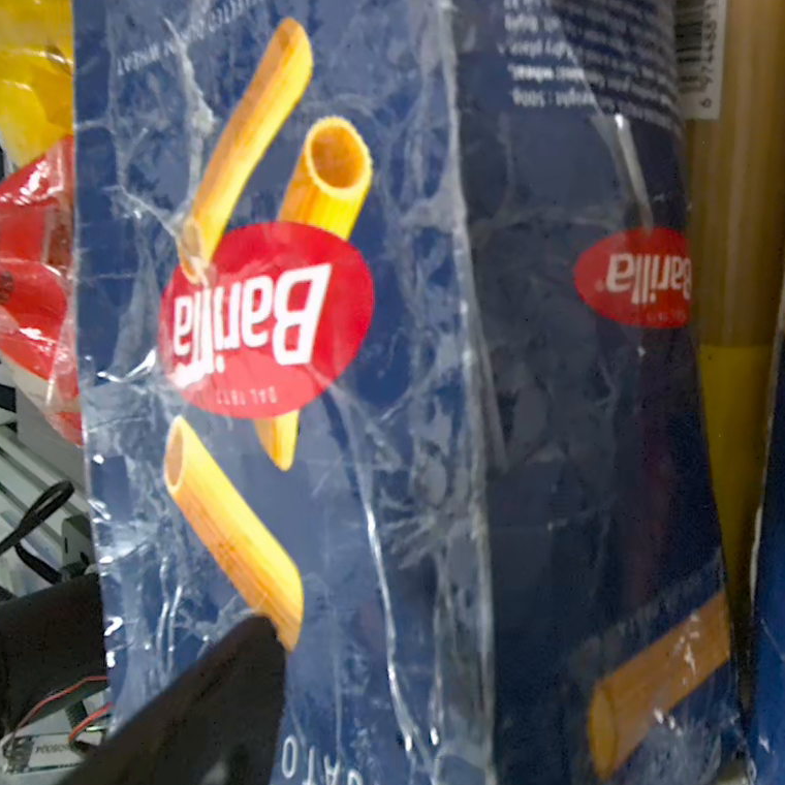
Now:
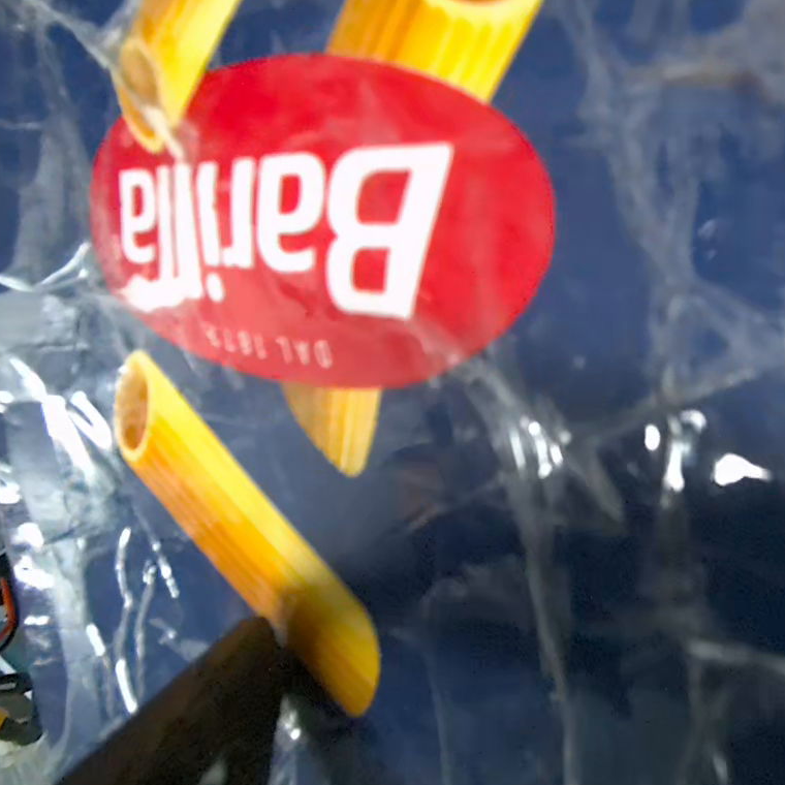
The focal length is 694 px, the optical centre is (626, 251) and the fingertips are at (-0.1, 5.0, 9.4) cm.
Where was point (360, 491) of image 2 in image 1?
[290, 479]
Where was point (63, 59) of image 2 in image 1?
[149, 233]
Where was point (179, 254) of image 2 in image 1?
[202, 345]
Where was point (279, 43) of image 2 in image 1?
[256, 216]
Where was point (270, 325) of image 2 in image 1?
[246, 382]
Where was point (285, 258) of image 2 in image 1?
[254, 338]
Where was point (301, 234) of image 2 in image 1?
[261, 323]
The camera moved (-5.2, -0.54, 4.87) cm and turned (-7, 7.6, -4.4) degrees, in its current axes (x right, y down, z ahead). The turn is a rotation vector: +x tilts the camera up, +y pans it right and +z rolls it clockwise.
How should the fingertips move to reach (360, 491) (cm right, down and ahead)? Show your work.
In image 1: (290, 479)
Lens distortion: small
Corrected for the turn = (290, 479) rotated by (7, -7.6, 4.4) degrees = (166, 371)
Shift in x = 166 - 360 = -194 px
Pixels from centre = 166 - 626 = -460 px
Depth = (focal length * move right - pixels from centre * move ahead) / shift = (694 * (-5.2) - (-460) * 4.87) / (-194) = (-3608.8 - (-2240.2)) / (-194) = -1368.6 / (-194) = 7.1 cm
Right of the camera = (x - centre x) * depth / focal length = (360 - 626) * 7.1 / 694 = -2.7 cm
Down from the camera = (y - centre y) * depth / focal length = (491 - 251) * 7.1 / 694 = 2.5 cm
From the fingertips = (right, down, depth) - fingertips = (-2.7, 2.5, 7.1) - (-0.1, 5.0, 9.4) = (-2.6, -2.5, -2.3) cm
Between the fingers? no
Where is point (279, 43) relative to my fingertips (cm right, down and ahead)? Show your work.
In image 1: (256, 216)
Lens distortion: small
Corrected for the turn = (256, 216) rotated by (7, -7.6, 4.4) degrees = (128, 88)
Shift in x = 128 - 279 = -151 px
Pixels from centre = 128 - 626 = -498 px
Depth = (focal length * move right - pixels from centre * move ahead) / shift = (694 * (-5.2) - (-498) * 4.87) / (-151) = (-3608.8 - (-2425.26)) / (-151) = -1183.54 / (-151) = 7.8 cm
Right of the camera = (x - centre x) * depth / focal length = (279 - 626) * 7.8 / 694 = -3.9 cm
Down from the camera = (y - centre y) * depth / focal length = (43 - 251) * 7.8 / 694 = -2.3 cm
From the fingertips = (right, down, depth) - fingertips = (-3.9, -2.3, 7.8) - (-0.1, 5.0, 9.4) = (-3.8, -7.3, -1.6) cm
Between the fingers? no
